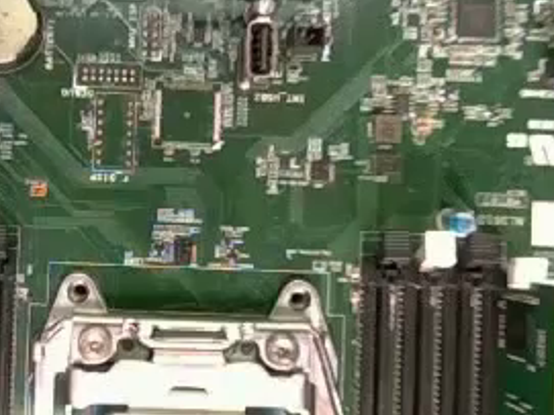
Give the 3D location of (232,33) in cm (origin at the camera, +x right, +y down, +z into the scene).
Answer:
(-1.2, -4.5, 20.8)

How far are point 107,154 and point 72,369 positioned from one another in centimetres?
5.4

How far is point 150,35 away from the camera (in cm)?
20.5

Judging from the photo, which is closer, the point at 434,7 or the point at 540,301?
the point at 540,301

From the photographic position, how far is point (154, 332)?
198 mm

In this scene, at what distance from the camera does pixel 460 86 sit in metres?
0.218

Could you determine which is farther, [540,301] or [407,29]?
[407,29]

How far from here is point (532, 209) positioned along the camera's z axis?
0.221m

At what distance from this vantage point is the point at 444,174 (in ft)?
0.712

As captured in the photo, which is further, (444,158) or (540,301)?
(444,158)

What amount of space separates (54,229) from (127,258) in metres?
0.020

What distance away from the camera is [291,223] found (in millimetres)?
210

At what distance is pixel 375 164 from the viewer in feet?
0.698

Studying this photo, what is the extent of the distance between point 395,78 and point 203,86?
0.163 feet

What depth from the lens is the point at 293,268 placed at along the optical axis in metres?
0.210

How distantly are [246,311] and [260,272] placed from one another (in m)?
0.011

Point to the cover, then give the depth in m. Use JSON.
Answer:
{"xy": [178, 344], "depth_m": 0.199}

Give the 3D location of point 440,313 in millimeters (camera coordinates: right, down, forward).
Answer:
(40, 26, 212)
